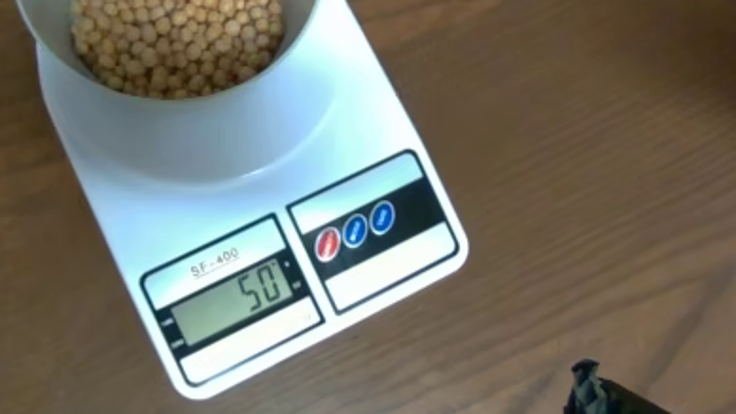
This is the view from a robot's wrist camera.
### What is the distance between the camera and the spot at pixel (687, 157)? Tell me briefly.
The depth is 358mm.

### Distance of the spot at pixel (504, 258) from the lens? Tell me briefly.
The depth is 324mm.

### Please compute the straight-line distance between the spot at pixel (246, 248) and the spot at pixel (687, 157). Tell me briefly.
Roughly 245mm.

